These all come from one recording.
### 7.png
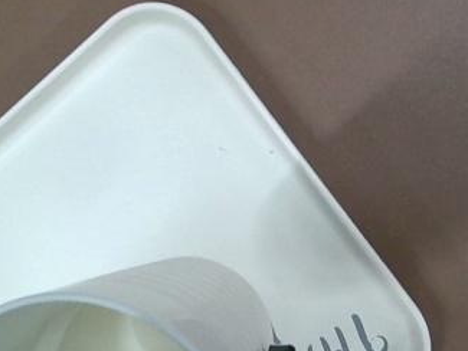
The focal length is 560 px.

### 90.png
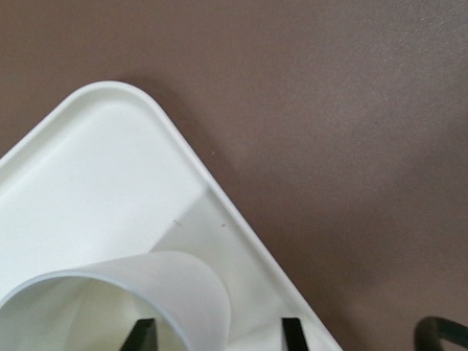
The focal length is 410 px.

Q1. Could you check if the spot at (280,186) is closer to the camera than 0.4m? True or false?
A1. true

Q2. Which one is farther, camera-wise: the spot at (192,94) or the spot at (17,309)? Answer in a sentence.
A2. Between the spot at (192,94) and the spot at (17,309), the one lying at greater depth is the spot at (192,94).

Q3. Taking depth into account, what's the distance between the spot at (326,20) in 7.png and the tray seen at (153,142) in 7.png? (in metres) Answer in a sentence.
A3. Measured point to point, the spot at (326,20) in 7.png and the tray seen at (153,142) in 7.png are 0.101m apart.

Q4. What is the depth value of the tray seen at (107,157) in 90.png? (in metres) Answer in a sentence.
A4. The distance from the camera to the tray seen at (107,157) in 90.png is 0.205m.

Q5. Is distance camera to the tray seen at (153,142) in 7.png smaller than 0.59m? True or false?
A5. true

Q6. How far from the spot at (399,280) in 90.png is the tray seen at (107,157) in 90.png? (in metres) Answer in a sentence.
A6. In the real scene, the tray seen at (107,157) in 90.png and the spot at (399,280) in 90.png are separated by 0.153m, point to point.

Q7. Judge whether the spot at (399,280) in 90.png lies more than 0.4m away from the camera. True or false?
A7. false

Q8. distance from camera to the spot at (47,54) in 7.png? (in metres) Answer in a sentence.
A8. The spot at (47,54) in 7.png is at a depth of 0.288m.

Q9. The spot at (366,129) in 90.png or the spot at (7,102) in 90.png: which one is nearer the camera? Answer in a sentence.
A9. Of the spot at (366,129) in 90.png and the spot at (7,102) in 90.png, the shallower in depth is the spot at (366,129) in 90.png.

